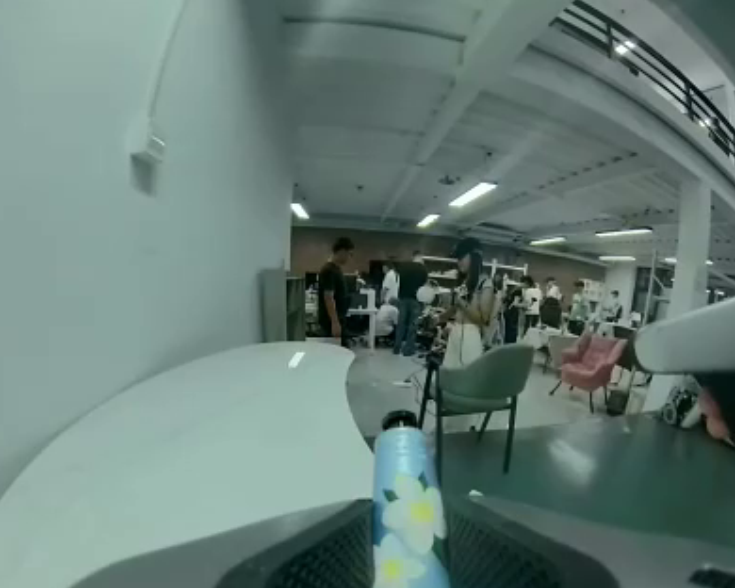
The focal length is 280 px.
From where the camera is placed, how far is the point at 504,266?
187.98 inches

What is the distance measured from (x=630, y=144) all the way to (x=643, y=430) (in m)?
2.528

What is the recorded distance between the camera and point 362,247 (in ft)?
17.981

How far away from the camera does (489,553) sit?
61mm

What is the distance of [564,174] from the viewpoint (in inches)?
128.56

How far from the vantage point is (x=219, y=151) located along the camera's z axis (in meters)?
1.066

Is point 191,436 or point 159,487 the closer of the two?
point 159,487

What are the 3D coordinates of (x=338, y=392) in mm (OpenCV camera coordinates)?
(-69, 219, 612)

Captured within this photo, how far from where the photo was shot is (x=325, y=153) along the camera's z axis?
140.06 inches

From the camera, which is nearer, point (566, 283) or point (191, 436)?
point (191, 436)

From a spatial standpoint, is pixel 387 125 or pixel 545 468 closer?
pixel 545 468

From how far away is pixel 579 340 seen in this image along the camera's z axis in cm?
319.5

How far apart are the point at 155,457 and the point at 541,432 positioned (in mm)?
2291

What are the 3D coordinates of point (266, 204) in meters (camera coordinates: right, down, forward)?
(-0.628, -0.569, 1.787)

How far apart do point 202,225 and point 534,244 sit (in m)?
5.303

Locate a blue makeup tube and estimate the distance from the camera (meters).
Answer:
[413, 583], 0.071 meters

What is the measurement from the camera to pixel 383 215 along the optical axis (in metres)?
5.284

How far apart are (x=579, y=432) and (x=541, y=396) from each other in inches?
52.27
